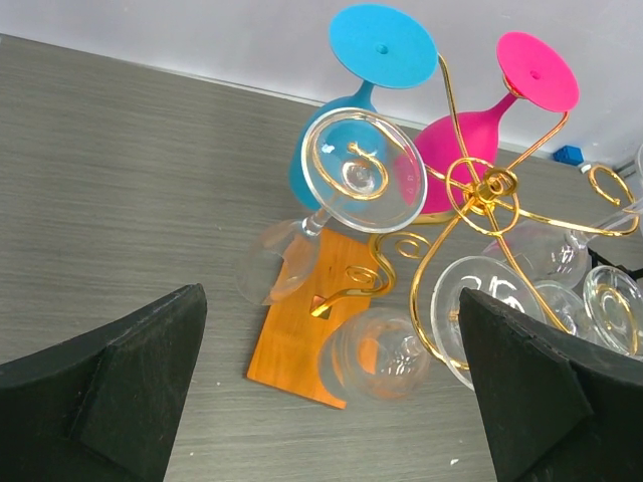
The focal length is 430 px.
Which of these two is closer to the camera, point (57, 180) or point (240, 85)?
point (57, 180)

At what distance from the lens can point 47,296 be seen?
1.506ft

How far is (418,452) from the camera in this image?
52.5 centimetres

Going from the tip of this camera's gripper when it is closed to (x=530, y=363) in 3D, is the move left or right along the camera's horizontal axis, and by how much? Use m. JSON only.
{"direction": "right", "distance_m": 0.043}

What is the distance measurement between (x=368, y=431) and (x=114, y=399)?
0.48m

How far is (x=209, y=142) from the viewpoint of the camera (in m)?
0.59

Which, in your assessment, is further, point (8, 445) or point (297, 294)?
point (297, 294)

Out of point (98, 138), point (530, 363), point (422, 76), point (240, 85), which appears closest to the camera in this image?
point (530, 363)

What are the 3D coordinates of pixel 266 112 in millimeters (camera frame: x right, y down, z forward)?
(-80, -189, 644)

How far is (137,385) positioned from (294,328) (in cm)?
41.9

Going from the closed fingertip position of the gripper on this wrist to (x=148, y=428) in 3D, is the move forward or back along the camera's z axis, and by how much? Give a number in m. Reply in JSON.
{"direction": "back", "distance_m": 0.042}

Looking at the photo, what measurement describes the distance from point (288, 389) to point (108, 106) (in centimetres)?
41.8

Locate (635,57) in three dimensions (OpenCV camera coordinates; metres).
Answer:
(0.478, -0.279, 0.636)

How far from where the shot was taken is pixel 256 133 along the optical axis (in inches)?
24.57

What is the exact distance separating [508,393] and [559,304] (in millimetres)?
169

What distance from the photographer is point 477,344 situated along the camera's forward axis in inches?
5.06

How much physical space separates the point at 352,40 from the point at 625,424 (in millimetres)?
271

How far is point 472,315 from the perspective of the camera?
0.13 metres

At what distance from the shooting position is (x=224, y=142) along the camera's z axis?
60.0 cm

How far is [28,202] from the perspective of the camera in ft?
1.60

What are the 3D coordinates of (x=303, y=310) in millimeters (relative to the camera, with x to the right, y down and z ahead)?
(-21, 84, 526)

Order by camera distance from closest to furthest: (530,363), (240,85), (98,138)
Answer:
1. (530,363)
2. (98,138)
3. (240,85)

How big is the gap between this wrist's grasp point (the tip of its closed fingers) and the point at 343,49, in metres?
0.19

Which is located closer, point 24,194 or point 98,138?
point 24,194

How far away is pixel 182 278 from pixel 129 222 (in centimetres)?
9.1

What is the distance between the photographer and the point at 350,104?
335 mm

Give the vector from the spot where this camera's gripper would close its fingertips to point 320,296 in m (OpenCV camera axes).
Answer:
(-0.003, 0.051, 0.391)
